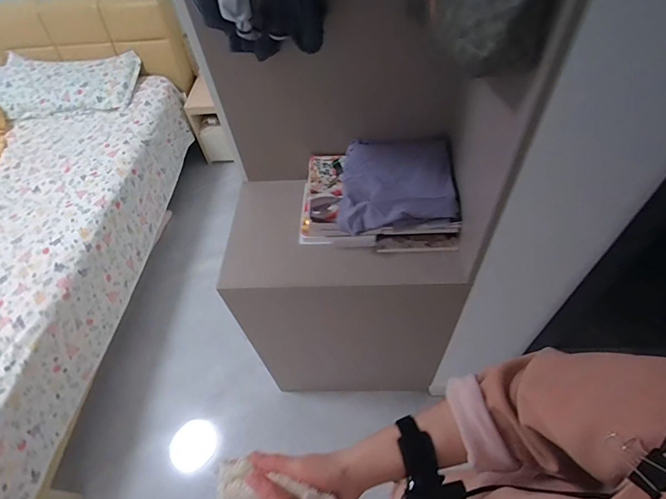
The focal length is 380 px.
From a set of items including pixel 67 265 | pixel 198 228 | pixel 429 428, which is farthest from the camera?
pixel 198 228

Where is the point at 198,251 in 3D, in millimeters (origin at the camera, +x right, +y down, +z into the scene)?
(-697, 10, 1955)

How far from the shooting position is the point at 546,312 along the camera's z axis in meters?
1.043

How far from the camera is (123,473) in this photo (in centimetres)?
137.6

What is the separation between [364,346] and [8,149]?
6.359 feet

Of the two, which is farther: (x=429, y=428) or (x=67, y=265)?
(x=67, y=265)

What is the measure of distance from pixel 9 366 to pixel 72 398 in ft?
0.762

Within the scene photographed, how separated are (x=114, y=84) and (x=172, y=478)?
1.839 m

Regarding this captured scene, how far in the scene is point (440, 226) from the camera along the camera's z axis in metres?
0.836

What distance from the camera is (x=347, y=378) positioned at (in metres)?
1.226

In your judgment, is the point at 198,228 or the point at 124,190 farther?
the point at 198,228

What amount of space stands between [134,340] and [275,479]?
1.515 meters

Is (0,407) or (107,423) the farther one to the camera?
(107,423)

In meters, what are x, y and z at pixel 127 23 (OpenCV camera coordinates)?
(-1.048, -1.152, 1.922)

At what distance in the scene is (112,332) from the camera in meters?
1.485

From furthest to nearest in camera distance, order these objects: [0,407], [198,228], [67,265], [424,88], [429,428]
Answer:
[198,228] > [67,265] > [0,407] > [424,88] > [429,428]

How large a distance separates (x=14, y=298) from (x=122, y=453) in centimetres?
68.3

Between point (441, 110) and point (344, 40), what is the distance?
28.2 cm

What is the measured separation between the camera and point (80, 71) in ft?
6.398

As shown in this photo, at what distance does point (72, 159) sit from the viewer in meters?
1.691

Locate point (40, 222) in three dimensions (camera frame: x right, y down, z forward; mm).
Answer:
(-1141, -105, 1471)

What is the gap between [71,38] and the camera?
6.639ft

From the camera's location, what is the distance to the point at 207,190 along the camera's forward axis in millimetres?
2289
